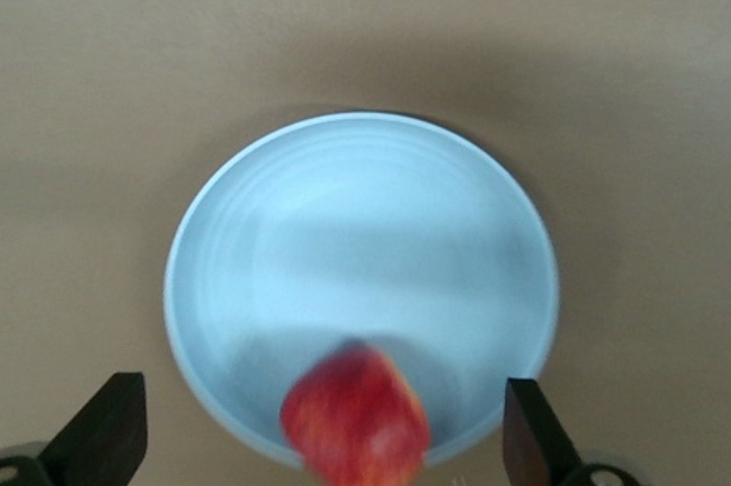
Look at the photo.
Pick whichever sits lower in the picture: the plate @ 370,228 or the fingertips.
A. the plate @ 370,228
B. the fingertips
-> B
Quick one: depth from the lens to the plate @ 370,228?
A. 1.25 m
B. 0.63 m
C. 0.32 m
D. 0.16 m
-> C
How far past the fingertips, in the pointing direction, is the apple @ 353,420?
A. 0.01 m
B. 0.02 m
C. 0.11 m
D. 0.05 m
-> C
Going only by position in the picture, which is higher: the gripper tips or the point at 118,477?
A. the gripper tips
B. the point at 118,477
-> A
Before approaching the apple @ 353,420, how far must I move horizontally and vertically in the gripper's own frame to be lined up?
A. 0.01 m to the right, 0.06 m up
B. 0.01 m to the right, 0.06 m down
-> B
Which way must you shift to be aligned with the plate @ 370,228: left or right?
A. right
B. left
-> A
